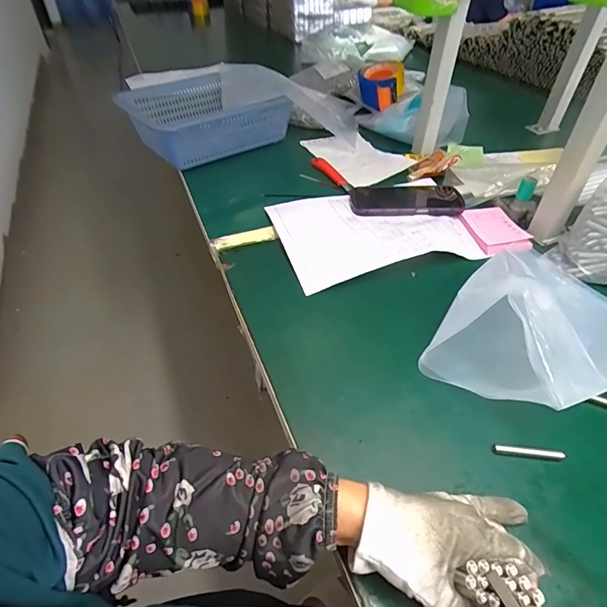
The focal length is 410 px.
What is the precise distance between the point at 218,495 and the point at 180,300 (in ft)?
6.587

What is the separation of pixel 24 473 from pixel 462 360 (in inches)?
14.81

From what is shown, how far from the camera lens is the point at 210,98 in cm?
90.5

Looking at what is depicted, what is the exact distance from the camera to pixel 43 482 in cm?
24.5

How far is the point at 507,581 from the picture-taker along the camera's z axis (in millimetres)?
251

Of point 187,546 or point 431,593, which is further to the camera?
point 187,546

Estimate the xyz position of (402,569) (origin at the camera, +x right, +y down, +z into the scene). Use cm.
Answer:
(6.2, 16.5, 25.3)

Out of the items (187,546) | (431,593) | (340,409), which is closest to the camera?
(431,593)

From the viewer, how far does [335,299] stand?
19.73 inches

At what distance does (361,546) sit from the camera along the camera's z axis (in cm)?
26.2

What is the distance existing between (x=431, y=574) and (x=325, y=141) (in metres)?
0.810

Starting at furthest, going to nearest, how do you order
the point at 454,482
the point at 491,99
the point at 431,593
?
the point at 491,99, the point at 454,482, the point at 431,593

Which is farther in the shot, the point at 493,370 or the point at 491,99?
the point at 491,99

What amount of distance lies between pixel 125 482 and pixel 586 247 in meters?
0.567

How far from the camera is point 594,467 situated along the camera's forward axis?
1.163 ft

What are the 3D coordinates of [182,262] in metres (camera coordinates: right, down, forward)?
(-0.617, -0.208, 2.078)

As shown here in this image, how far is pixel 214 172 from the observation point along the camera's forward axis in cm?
81.3

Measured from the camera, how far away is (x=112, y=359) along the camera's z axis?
1906 millimetres

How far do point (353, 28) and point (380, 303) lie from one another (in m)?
1.624

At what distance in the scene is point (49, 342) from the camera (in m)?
1.679

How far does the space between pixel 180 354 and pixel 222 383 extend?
276 millimetres

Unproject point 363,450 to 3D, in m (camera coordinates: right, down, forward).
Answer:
(0.054, 0.132, 0.367)

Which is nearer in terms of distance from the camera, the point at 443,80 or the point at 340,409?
the point at 340,409
